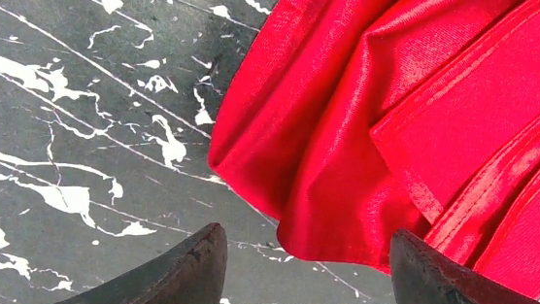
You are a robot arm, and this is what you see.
Query: The red cloth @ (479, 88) — left of the gripper or not? Return a boolean.
Result: false
Query: Along the line the hand is pointing, how far ahead of the fingertips does the red cloth lie (inches)?
Result: ~1.9 inches
